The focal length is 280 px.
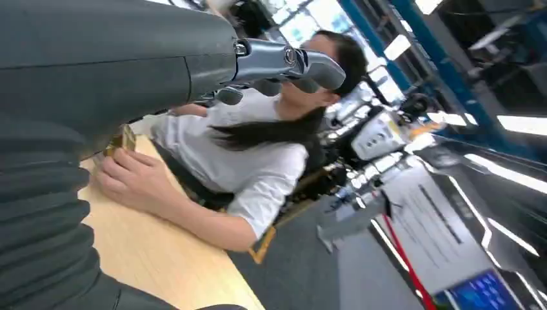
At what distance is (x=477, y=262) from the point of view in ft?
15.645

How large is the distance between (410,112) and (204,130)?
1506 mm

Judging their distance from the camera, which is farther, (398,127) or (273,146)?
(398,127)

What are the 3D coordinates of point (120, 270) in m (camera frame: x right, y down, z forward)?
(-0.222, 0.161, 0.387)

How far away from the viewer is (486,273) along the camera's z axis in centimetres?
470.5

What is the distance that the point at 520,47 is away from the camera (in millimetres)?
1541

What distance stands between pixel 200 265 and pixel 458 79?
350.7cm

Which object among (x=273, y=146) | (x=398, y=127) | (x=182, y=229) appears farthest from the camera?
(x=398, y=127)

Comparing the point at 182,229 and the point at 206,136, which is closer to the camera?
the point at 182,229

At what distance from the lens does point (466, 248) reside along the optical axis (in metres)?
4.809

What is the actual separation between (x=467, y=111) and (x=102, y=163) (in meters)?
3.640

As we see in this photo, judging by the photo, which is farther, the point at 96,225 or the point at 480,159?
the point at 480,159

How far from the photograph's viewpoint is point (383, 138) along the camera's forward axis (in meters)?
1.747

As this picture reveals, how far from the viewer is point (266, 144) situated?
78.0 centimetres

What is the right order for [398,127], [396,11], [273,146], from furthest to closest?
[396,11] > [398,127] > [273,146]

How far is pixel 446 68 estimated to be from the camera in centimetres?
305.7

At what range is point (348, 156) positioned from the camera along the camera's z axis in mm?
1921

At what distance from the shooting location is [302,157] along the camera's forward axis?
0.762m

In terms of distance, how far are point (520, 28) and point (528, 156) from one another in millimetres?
1954

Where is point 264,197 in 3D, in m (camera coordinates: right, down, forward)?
(-0.032, 0.101, 0.679)

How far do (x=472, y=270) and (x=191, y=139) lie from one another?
19.005 feet

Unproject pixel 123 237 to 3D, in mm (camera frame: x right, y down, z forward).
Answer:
(-236, 125, 421)

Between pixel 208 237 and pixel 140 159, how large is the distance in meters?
0.206
